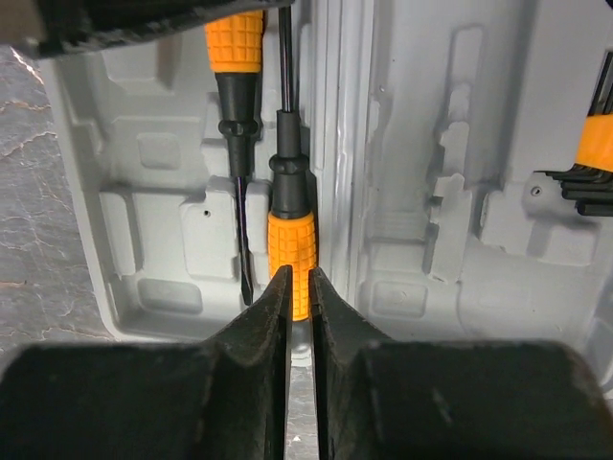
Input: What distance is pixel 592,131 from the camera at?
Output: 5.2 inches
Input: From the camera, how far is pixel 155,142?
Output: 6.8 inches
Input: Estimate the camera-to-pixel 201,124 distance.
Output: 6.4 inches
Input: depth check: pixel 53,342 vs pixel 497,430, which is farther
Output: pixel 53,342
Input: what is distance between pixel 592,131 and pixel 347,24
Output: 3.7 inches
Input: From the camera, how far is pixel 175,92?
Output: 6.5 inches
